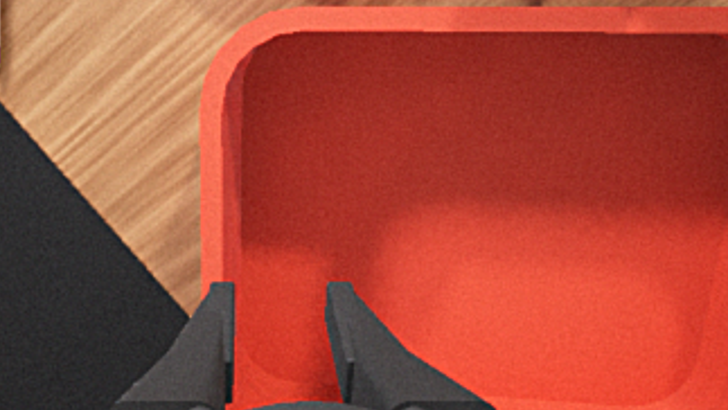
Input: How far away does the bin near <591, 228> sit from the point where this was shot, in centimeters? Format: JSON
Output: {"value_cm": 27.1}
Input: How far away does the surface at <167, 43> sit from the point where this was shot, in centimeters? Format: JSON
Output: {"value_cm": 22.4}
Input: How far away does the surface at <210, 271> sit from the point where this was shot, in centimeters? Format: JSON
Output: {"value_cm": 19.1}
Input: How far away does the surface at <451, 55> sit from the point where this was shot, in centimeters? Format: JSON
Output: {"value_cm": 23.8}
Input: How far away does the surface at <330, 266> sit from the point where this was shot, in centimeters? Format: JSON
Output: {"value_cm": 26.5}
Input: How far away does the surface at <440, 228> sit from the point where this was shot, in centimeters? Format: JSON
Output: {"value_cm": 26.4}
